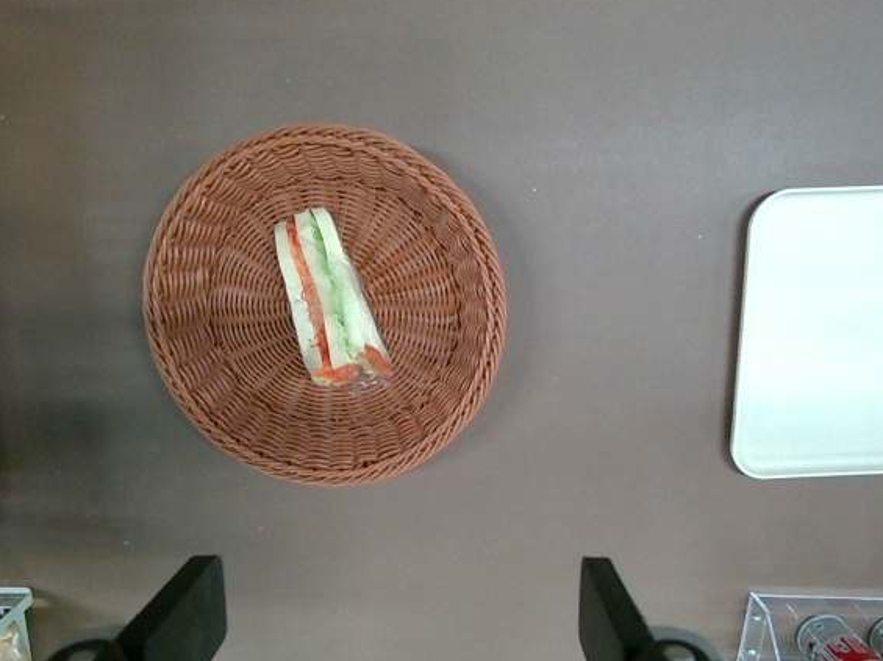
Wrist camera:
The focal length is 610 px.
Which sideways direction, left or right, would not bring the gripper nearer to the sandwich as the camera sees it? right
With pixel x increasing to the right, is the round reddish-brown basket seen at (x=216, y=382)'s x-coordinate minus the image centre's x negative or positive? negative
